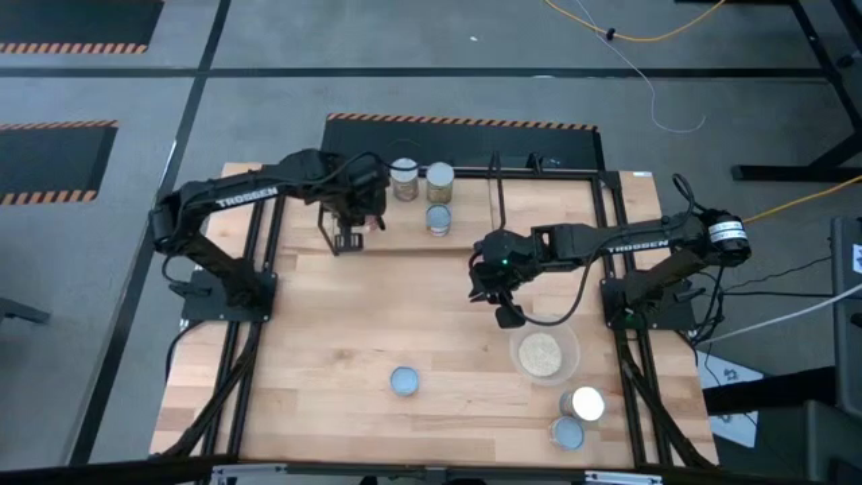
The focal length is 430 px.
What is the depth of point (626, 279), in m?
0.935
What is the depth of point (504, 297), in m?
0.836
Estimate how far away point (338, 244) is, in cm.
83.8
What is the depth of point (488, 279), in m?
0.789
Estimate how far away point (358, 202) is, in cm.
81.9
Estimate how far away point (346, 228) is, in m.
0.849
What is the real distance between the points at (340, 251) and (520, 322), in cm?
37.4
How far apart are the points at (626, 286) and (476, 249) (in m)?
0.349
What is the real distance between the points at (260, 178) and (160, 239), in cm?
18.3
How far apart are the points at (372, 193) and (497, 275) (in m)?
0.286
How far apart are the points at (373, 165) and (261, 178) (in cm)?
18.1
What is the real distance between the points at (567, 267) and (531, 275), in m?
0.085
